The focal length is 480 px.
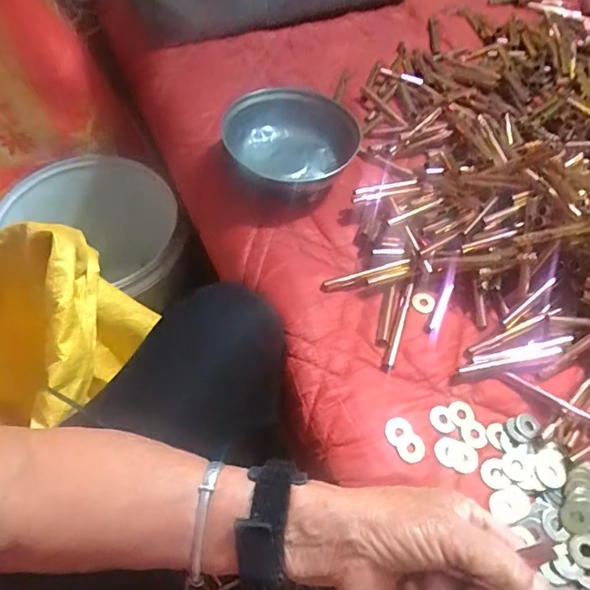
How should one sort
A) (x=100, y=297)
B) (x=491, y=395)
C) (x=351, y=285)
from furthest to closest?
(x=100, y=297), (x=351, y=285), (x=491, y=395)

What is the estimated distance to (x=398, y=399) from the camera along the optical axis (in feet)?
1.296

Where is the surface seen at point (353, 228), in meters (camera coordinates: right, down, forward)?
(0.058, -0.067, 0.483)

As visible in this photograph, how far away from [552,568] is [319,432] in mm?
185

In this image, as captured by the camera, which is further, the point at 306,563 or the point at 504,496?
the point at 504,496

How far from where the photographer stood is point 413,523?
25.7 cm

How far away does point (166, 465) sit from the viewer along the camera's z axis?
29.1 cm

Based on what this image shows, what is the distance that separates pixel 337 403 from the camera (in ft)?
1.269

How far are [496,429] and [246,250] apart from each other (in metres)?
0.273

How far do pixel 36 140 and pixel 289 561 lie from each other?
731mm

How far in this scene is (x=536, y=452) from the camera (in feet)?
1.233

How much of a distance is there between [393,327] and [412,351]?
0.026m

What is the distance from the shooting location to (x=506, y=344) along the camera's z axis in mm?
419

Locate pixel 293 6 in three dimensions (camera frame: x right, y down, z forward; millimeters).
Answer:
(-2, -397, 660)

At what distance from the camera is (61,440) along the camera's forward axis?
296mm

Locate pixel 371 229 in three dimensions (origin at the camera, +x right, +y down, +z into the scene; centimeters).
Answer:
(7.5, -6.5, 47.3)

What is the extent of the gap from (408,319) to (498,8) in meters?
0.588

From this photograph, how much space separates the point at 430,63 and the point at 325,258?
35.1 centimetres

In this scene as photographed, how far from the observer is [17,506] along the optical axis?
0.260 meters

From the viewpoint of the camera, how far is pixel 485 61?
660 mm

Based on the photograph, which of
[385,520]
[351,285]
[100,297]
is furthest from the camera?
[100,297]

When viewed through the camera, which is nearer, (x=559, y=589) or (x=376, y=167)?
(x=559, y=589)
